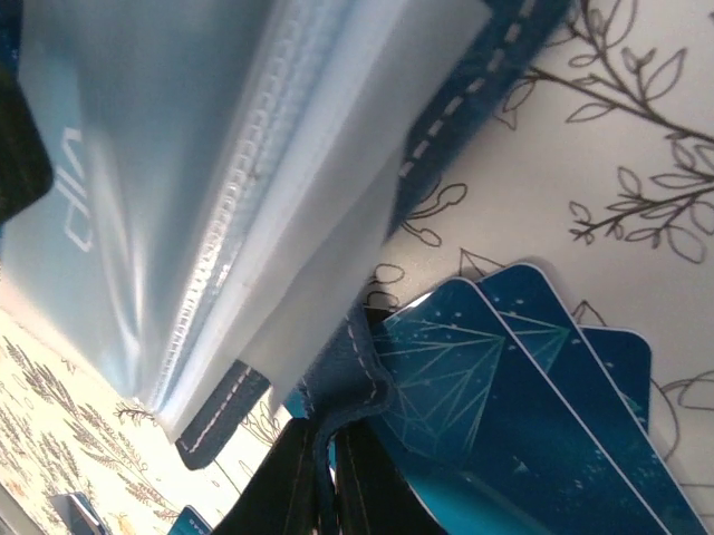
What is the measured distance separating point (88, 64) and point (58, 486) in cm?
22.6

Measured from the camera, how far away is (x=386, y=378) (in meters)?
0.087

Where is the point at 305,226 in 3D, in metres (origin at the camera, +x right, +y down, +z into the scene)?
(-0.009, -0.007, 0.081)

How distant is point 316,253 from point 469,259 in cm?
2.6

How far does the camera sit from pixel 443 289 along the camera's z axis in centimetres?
7.5

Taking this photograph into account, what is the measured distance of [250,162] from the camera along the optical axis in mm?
79

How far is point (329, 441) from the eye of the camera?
3.40 inches

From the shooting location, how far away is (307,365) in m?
0.093

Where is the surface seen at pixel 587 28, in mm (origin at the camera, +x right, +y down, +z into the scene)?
(25, -26, 54)

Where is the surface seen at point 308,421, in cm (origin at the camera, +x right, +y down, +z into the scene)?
(-0.9, 2.9, 8.9)

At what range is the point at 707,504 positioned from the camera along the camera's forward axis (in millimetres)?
67

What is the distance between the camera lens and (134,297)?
103 mm

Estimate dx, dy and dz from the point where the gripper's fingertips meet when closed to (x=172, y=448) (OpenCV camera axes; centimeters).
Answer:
(-5.3, 2.1, 4.9)

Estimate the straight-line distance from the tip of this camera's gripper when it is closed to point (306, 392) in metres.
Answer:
0.011

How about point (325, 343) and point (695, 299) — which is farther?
point (325, 343)

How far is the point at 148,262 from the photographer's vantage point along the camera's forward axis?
9.6 centimetres

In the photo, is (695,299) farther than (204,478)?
No

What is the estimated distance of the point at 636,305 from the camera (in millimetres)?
63

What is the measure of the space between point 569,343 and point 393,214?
31mm

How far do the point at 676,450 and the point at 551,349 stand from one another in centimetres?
2.0

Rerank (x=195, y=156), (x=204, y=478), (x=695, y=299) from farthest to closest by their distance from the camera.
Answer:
(x=204, y=478) > (x=195, y=156) > (x=695, y=299)

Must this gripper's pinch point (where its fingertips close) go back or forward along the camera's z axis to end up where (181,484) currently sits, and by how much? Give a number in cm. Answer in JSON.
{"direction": "forward", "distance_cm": 5.5}

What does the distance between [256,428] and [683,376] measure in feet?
0.291

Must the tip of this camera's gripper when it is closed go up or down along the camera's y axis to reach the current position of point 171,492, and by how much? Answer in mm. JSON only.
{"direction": "down", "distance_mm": 41}

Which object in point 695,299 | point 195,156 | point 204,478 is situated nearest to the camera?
point 695,299

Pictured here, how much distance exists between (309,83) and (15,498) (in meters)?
0.344
